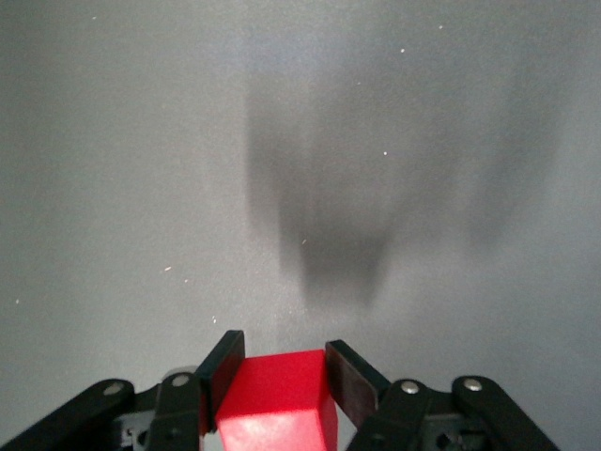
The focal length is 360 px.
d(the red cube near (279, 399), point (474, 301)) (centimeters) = 12.5
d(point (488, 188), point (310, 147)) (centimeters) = 8.9
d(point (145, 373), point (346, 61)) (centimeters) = 21.9
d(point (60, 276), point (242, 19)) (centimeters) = 18.1
